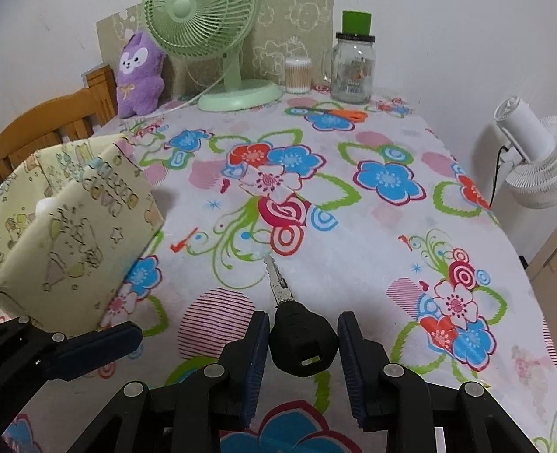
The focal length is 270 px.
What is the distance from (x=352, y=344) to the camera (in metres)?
0.088

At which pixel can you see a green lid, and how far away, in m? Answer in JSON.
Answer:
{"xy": [357, 22], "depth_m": 0.357}

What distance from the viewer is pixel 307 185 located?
0.890 ft

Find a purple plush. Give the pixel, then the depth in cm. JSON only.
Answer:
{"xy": [137, 71], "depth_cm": 46.7}

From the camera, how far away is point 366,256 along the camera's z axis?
7.92 inches

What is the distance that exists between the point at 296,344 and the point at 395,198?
199mm

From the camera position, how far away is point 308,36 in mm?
493

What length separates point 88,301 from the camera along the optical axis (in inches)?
6.17

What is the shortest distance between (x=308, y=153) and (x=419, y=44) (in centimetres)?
46.5

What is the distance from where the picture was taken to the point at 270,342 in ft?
0.378

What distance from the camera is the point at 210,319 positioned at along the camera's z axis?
171 mm

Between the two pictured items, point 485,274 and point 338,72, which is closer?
point 485,274

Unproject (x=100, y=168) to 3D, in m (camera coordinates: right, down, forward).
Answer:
(-0.127, -0.044, 0.159)

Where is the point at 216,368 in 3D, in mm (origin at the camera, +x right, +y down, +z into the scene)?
(-21, 45, 77)

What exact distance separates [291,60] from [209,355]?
538mm

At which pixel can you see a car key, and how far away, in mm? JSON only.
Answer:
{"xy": [301, 337], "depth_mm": 109}

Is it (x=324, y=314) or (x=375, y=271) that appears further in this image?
(x=375, y=271)

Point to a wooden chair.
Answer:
(43,126)

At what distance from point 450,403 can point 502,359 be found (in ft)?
0.432

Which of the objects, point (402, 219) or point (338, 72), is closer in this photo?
point (402, 219)

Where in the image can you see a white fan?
(541,161)

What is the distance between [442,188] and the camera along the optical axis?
0.263 meters

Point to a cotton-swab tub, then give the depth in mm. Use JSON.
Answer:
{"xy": [297, 76], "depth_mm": 494}
